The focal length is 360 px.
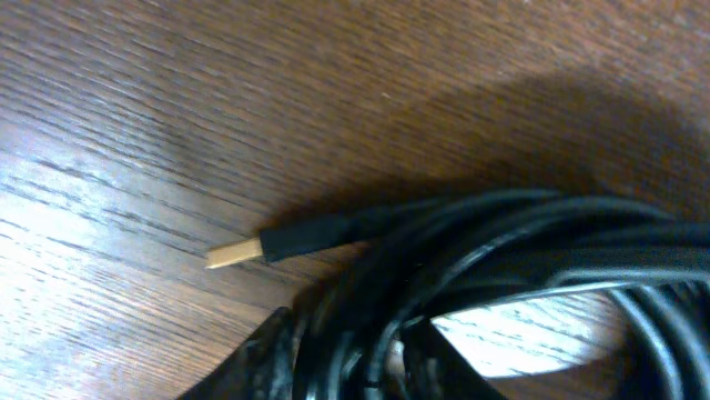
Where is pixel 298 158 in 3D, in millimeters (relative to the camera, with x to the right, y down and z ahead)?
(-14, -10, 86)

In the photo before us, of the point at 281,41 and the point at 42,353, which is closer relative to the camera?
the point at 281,41

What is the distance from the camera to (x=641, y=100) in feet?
0.255

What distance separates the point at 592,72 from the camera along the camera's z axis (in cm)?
7.6

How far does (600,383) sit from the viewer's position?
0.101 m

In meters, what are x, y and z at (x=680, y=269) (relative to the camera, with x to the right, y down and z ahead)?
(0.065, 0.014, 0.072)

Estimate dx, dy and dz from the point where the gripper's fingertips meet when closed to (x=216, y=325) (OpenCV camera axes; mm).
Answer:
(-39, 2, 8)

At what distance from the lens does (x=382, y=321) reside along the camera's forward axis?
84 mm

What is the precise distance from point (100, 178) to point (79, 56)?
2.9 centimetres

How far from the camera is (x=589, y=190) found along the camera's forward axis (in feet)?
0.278

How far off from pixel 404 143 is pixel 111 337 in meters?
0.102

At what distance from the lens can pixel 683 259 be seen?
0.072m

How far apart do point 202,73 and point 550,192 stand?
83 mm

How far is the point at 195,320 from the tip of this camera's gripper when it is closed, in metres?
0.046

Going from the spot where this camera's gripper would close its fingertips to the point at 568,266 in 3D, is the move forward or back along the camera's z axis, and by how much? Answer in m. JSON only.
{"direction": "back", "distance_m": 0.021}

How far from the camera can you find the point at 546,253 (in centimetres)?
7.6

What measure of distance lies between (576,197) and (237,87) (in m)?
0.078

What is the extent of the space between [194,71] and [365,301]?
0.065m

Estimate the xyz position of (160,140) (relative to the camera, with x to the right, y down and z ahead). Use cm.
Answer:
(-4.7, -1.4, 8.6)

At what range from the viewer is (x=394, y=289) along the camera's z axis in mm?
83

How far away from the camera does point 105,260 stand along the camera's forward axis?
0.098m

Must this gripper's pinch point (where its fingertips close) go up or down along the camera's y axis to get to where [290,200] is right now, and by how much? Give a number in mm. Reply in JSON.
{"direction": "up", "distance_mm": 34}

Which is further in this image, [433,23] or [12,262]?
[12,262]

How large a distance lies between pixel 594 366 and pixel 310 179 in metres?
0.094

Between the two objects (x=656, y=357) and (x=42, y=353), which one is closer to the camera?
(x=656, y=357)
